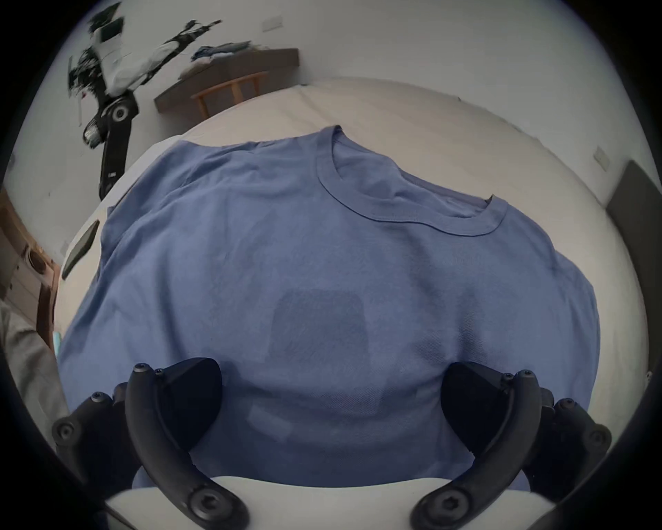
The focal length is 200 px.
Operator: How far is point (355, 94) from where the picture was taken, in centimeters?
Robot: It's 40.5 centimeters away.
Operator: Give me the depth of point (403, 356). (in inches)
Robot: 3.5 inches, roughly.
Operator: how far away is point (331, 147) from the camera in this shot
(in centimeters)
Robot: Somewhere near 18.3 centimeters.
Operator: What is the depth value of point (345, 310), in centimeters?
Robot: About 10.2 centimeters from the camera.
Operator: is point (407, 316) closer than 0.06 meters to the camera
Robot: nope
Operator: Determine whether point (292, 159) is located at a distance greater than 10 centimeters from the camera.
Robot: yep
